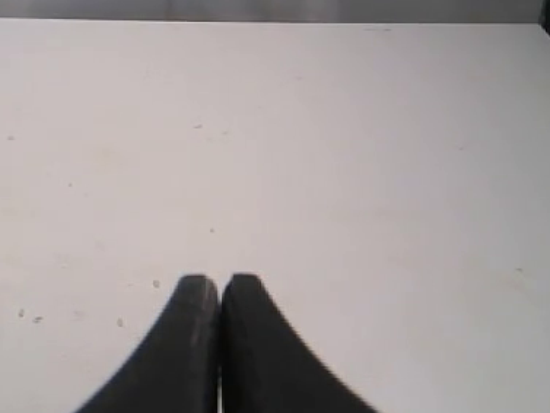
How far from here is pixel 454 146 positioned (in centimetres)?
52.6

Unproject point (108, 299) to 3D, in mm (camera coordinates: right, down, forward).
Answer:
(-87, 49, 373)

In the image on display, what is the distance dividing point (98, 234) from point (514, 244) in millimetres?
244

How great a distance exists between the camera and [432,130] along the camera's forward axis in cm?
54.1

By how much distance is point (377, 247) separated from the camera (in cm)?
42.7

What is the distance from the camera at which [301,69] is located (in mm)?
610

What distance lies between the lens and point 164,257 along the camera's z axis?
404mm

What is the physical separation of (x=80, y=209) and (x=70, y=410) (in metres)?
0.15

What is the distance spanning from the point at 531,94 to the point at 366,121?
0.15 m

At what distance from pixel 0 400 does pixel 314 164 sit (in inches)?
10.12

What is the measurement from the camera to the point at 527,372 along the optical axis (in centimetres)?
36.1

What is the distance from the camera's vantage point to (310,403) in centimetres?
8.2

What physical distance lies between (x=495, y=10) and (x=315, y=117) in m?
0.45

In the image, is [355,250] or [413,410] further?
[355,250]

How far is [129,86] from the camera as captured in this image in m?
0.56

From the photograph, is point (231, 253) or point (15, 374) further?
point (231, 253)

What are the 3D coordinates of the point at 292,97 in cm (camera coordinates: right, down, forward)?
(1.4, -8.7, 57.0)

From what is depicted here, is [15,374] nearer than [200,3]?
Yes

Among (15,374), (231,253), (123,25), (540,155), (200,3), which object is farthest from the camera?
(200,3)

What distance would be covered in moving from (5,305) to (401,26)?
483mm

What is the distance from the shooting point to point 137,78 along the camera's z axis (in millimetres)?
577

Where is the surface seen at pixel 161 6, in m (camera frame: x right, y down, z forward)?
(-0.133, -0.236, 0.829)

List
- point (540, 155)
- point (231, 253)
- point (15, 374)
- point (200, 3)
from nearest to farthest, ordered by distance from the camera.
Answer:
point (15, 374) → point (231, 253) → point (540, 155) → point (200, 3)
